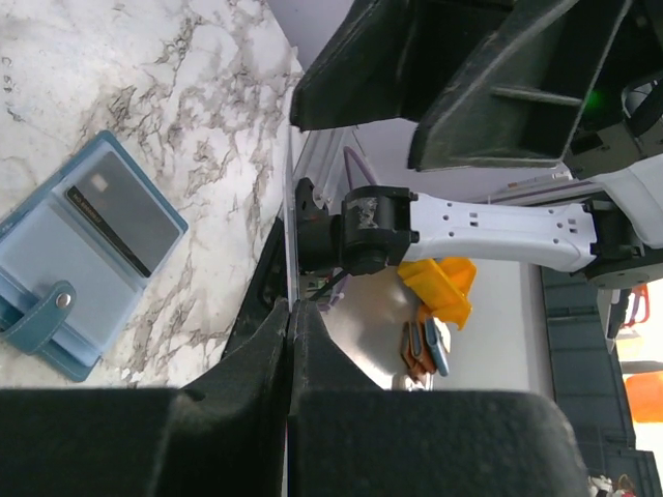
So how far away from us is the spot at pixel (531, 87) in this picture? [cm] 15.9 cm.
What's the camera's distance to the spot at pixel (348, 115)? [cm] 16.8 cm.
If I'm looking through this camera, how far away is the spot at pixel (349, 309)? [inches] 26.1 in.
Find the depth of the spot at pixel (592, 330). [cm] 231.1 cm.
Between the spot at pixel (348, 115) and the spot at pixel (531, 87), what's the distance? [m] 0.065 m.
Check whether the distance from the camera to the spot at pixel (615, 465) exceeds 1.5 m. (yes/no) Yes.
